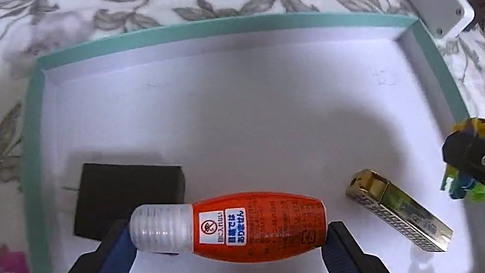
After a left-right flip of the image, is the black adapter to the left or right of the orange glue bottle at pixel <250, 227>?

Right.

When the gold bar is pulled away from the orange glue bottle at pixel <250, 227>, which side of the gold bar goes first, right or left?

Right.

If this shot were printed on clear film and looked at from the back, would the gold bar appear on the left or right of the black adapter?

Left.

